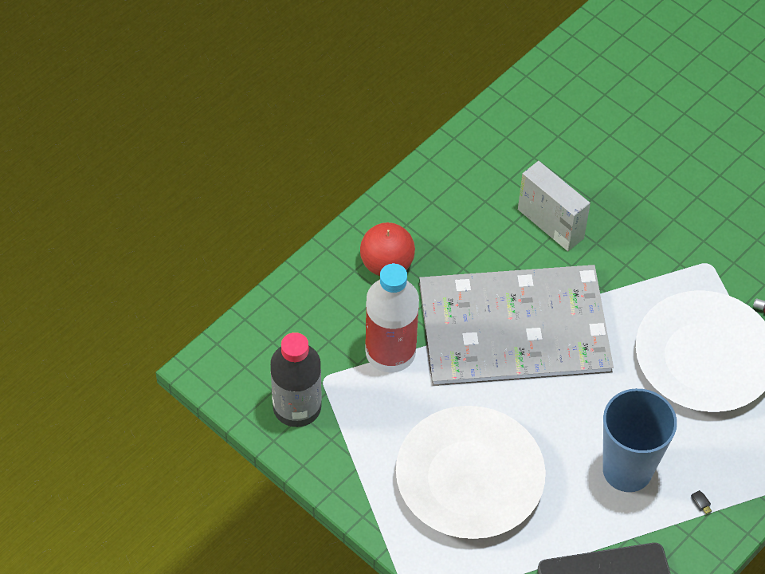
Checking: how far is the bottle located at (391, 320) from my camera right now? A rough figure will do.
7 ft
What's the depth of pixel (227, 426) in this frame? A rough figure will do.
7 ft
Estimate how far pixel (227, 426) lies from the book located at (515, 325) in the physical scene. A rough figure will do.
1 ft
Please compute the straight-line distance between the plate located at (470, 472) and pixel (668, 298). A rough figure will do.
1 ft
